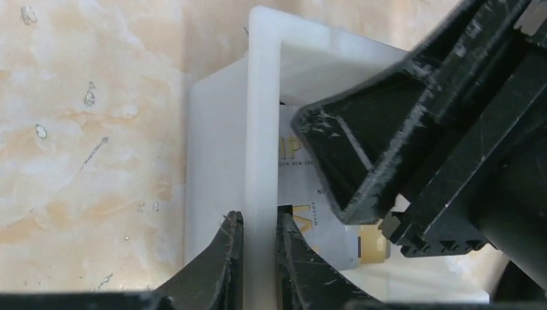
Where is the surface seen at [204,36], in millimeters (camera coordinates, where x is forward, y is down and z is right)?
(207, -60, -36)

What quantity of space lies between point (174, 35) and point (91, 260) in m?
0.112

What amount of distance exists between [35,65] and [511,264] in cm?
39.7

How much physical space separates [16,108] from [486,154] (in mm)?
172

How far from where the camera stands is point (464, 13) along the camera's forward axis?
0.133m

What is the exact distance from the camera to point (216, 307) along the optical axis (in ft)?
0.222

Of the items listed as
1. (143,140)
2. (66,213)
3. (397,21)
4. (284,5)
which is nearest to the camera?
(66,213)

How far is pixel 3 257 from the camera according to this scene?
0.495 feet

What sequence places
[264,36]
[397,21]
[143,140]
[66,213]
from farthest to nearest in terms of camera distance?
[397,21], [143,140], [66,213], [264,36]

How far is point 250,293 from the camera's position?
5.10 inches

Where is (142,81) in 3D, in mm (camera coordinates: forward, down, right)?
(187, -34, -61)

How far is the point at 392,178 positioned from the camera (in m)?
0.153

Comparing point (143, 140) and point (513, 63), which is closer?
point (513, 63)

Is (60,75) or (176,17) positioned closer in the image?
(60,75)

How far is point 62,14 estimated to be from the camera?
16.9cm

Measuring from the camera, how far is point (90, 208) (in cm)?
17.1

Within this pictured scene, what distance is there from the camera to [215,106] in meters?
0.173

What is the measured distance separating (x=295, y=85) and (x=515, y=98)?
88 mm

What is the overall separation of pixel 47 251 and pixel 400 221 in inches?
5.49

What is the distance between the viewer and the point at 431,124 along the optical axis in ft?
0.461

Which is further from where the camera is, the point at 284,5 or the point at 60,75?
the point at 284,5

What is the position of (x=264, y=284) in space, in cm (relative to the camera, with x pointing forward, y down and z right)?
(13.2, 4.3, -0.3)
